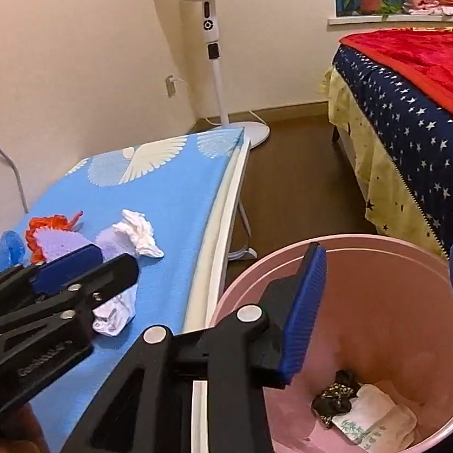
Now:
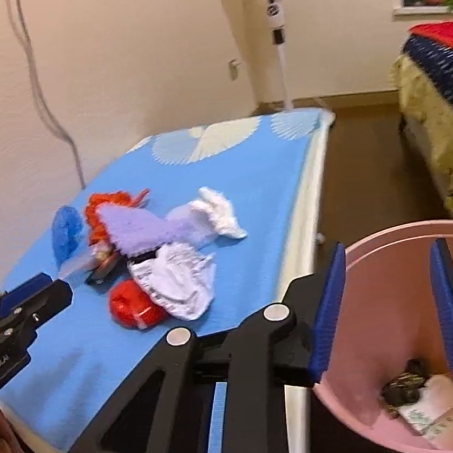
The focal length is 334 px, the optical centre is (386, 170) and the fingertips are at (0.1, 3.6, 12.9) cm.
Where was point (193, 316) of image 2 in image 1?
[114, 333]
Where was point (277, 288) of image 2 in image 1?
[187, 306]
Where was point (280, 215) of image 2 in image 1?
[193, 235]
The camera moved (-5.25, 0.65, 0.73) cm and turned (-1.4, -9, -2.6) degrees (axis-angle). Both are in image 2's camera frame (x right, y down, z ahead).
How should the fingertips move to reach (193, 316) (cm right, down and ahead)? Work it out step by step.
Same point in image 1: (114, 333)
Lens distortion: too large to triangulate
Depth by eye ~ 22.5 cm
Right of the camera ~ -16.1 cm
Down from the camera ~ 12.2 cm
Offset = (right, down, depth) - fingertips = (-16.1, 12.2, 22.5) - (0.1, 3.6, 12.9) = (-16.2, 8.6, 9.6) cm
Would closing now pinch that exact spot? no
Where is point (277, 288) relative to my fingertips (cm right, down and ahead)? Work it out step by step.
Same point in image 1: (187, 306)
Lens distortion: too large to triangulate
Depth by eye ~ 26.9 cm
Right of the camera ~ -9.6 cm
Down from the camera ~ 10.4 cm
Offset = (right, down, depth) - fingertips = (-9.6, 10.4, 26.9) - (0.1, 3.6, 12.9) = (-9.7, 6.8, 14.0) cm
Would closing now pinch that exact spot? no
